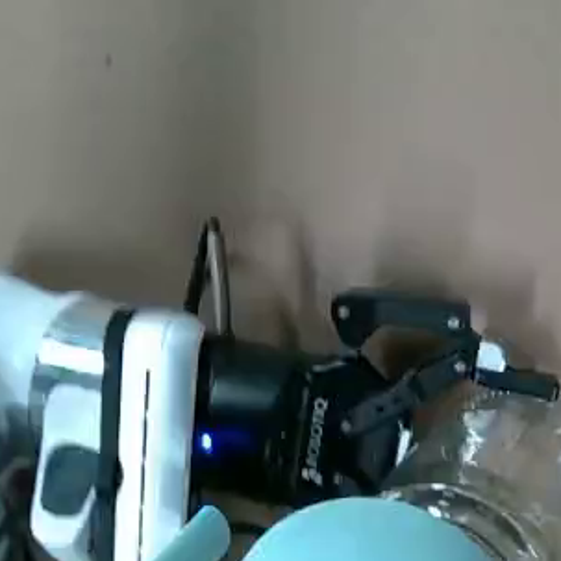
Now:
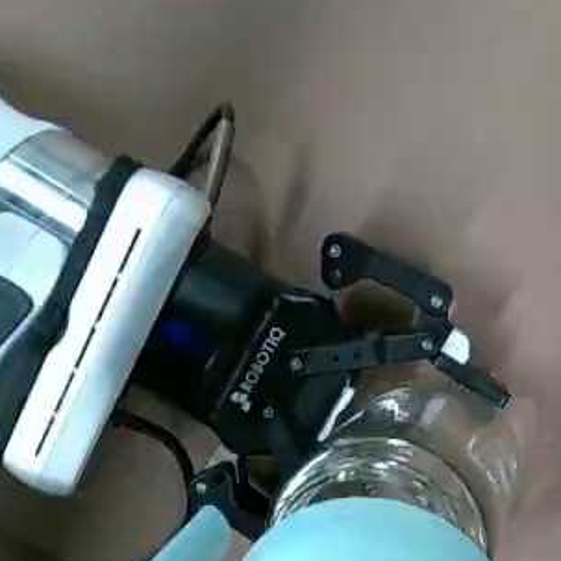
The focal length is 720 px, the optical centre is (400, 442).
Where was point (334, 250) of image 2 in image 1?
[343, 312]
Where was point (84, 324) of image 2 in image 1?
[134, 465]
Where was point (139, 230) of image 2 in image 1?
[148, 370]
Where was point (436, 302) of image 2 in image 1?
[453, 323]
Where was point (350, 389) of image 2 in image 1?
[406, 432]
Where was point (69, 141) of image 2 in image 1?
[91, 304]
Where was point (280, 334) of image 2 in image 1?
[324, 404]
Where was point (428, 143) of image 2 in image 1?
[403, 172]
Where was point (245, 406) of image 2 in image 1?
[317, 479]
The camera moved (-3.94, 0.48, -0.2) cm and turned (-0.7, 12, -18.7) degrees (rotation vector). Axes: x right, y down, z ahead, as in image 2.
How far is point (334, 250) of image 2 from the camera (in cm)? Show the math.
Same point in image 1: (343, 312)
Lens distortion: small
With the camera's turn undone = (343, 312) rotated by (0.7, -12, 18.7) degrees = (238, 262)
Disparity in x = 238 − 334 = -96 px
Pixels from centre = 238 − 400 = -162 px
Depth = (focal length × move right − pixels from centre × move ahead) / disparity = (720 × (-3.94) − (-162) × (-0.2)) / (-96) = (-2836.8 − 32.4) / (-96) = -2869.2 / (-96) = 29.9 cm
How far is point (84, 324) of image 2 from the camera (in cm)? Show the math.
Same point in image 1: (134, 465)
Lens distortion: small
With the camera's turn undone = (134, 465) rotated by (0.7, -12, 18.7) degrees = (-43, 336)
Disparity in x = -43 − 84 = -127 px
Pixels from centre = -43 − 400 = -443 px
Depth = (focal length × move right − pixels from centre × move ahead) / disparity = (720 × (-3.94) − (-443) × (-0.2)) / (-127) = (-2836.8 − 88.6) / (-127) = -2925.4 / (-127) = 23.0 cm
